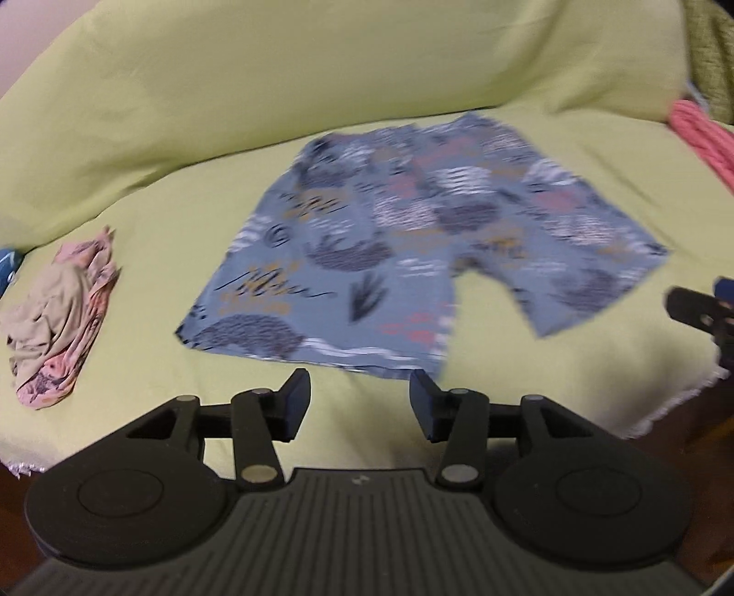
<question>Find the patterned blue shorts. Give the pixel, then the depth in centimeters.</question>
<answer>column 413, row 239, 36.1 cm</answer>
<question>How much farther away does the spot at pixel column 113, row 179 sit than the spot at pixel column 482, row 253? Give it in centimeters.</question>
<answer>26.4</answer>
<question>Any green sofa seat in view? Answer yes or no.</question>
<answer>yes</answer>
